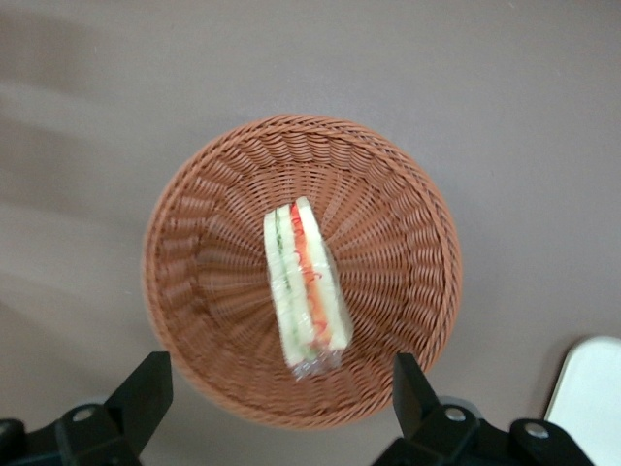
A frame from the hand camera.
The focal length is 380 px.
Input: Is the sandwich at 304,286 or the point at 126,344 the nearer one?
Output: sandwich at 304,286
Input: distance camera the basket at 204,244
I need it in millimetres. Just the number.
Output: 386
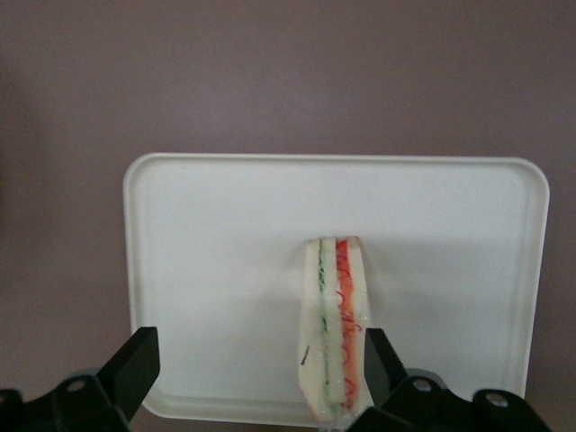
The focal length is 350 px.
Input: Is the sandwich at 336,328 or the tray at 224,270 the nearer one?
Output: sandwich
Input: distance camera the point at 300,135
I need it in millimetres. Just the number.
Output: 314
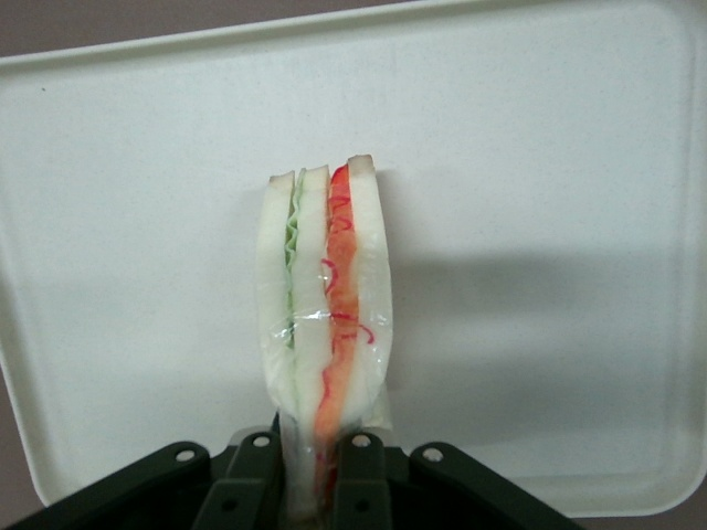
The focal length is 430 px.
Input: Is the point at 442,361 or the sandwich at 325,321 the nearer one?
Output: sandwich at 325,321
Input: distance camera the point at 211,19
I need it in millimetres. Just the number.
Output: 208
